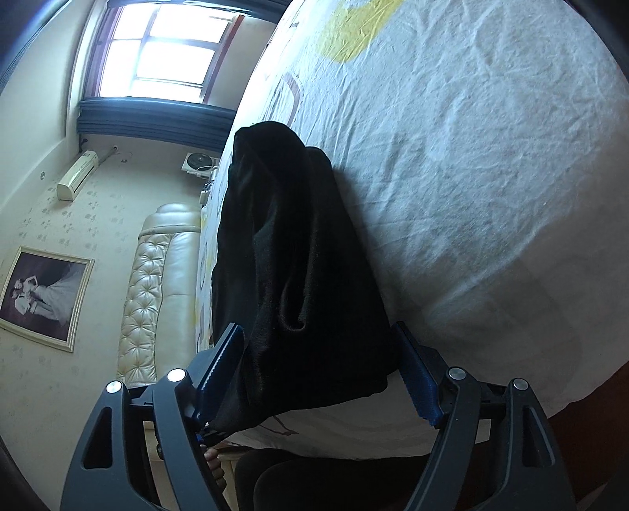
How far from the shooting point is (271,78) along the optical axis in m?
0.54

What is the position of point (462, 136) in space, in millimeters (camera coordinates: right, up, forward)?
(59, 52, 75)

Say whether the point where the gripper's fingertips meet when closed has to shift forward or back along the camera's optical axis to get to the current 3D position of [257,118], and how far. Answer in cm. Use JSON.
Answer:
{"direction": "forward", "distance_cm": 44.2}

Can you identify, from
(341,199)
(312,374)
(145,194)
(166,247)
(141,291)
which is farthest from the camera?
(145,194)

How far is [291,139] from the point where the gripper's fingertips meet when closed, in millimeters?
120

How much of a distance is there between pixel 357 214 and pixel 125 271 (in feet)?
6.88

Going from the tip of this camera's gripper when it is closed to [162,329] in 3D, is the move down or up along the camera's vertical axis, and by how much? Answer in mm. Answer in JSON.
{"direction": "down", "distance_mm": 361}

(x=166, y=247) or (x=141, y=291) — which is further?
(x=166, y=247)

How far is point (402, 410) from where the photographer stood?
108 millimetres

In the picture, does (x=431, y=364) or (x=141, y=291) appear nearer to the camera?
(x=431, y=364)

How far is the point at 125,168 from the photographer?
6.601ft

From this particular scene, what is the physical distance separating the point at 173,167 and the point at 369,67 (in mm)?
2981

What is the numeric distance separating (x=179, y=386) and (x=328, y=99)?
23.1 centimetres

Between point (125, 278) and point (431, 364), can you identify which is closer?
point (431, 364)

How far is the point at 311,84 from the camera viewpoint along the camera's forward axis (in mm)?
224

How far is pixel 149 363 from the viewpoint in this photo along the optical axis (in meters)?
1.04

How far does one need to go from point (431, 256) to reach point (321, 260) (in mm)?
48

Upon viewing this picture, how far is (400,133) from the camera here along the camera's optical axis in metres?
0.11

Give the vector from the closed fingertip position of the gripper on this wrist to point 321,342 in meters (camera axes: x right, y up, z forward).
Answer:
(0.001, 0.003, -0.027)

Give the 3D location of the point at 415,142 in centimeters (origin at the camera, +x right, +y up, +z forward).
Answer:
(4.7, 5.8, 9.8)

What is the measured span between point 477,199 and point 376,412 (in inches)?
4.99

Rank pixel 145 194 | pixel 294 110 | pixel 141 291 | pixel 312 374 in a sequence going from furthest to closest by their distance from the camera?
pixel 145 194
pixel 141 291
pixel 294 110
pixel 312 374

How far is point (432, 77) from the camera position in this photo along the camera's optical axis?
8.5 cm

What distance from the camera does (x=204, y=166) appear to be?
238.9 cm

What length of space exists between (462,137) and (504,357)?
0.09m

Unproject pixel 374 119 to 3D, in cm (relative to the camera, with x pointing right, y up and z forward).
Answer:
(3.5, 9.0, 12.8)

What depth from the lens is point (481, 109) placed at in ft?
0.21
